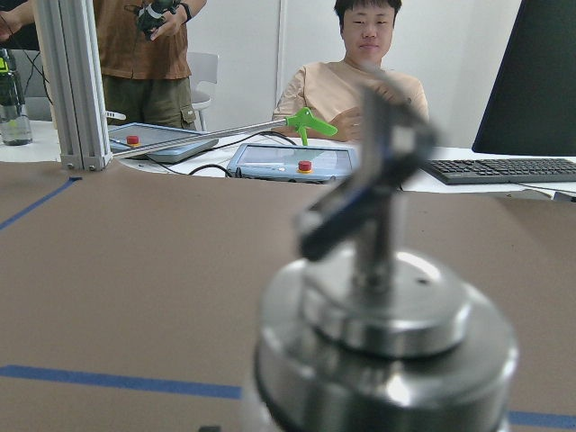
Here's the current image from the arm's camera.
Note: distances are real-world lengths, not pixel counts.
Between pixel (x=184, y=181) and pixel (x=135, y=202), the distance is 9.9 cm.
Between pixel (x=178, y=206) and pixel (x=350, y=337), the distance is 44.3 cm.
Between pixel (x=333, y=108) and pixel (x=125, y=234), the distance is 102.4 cm.
